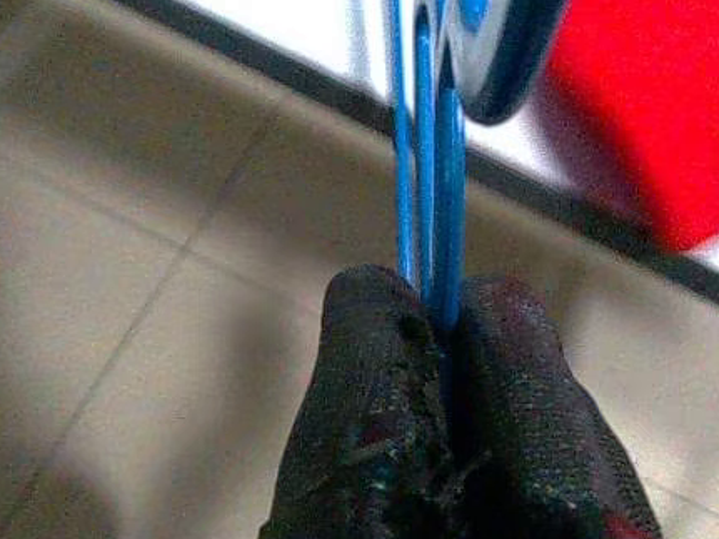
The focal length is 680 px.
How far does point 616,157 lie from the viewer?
190mm

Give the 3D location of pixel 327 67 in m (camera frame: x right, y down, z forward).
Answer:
(-0.009, -0.054, 0.182)

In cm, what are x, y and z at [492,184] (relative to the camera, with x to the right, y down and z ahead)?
(3.8, -2.4, 19.2)

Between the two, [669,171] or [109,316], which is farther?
[109,316]

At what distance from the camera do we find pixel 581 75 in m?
0.179

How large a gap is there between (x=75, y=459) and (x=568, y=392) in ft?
2.701

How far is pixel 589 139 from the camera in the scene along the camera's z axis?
0.191 metres

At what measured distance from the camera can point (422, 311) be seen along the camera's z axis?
7.9 centimetres

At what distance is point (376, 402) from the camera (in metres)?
0.063

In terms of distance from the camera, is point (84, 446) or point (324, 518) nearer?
point (324, 518)

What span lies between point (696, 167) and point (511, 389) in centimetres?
12.9

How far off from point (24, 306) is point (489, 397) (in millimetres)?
889

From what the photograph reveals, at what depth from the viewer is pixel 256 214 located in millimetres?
955

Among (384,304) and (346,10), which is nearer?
(384,304)

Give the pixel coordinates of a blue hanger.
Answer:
[429, 114]

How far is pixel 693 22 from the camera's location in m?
0.171

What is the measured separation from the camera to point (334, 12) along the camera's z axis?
0.190 m
